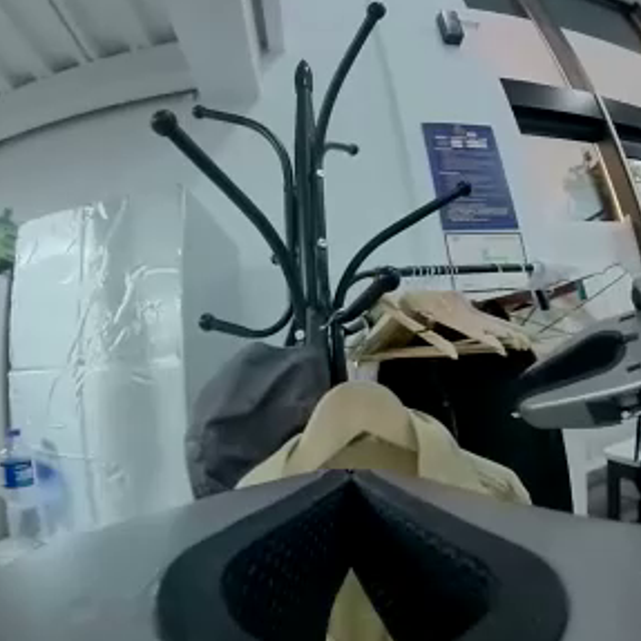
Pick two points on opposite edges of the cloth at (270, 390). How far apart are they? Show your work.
True size: about 15.4 cm
Edges: (188, 462), (319, 348)
Size in pixels = sqrt((319 - 188)^2 + (462 - 348)^2) = 174 px
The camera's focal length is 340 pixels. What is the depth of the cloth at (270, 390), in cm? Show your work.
Depth = focal length * true size / size in pixels = 340 * 15.4 / 174 = 30.1 cm
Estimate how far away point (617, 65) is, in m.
1.84
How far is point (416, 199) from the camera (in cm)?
110.8
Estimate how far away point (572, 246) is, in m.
1.46
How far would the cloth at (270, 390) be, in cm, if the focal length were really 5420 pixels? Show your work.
Depth = focal length * true size / size in pixels = 5420 * 15.4 / 174 = 479.7 cm
